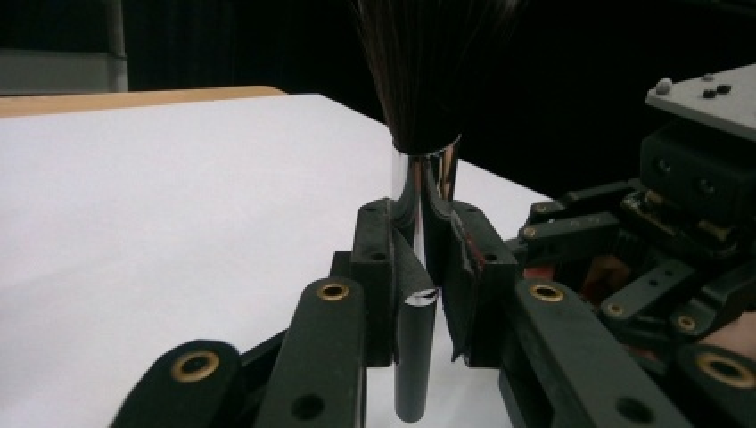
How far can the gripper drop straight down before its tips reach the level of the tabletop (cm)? 10.4 centimeters
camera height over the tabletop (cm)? 16.3 centimeters
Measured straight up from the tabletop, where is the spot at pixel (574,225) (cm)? 9.4 centimeters
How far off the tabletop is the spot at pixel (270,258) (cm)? 0.0 centimeters
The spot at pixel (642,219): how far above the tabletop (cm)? 10.7 centimeters
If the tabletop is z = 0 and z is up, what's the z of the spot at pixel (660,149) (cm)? 13.8 centimeters
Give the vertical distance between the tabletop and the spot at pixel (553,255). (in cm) 8.0 centimeters
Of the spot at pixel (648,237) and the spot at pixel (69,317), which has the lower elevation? the spot at pixel (69,317)
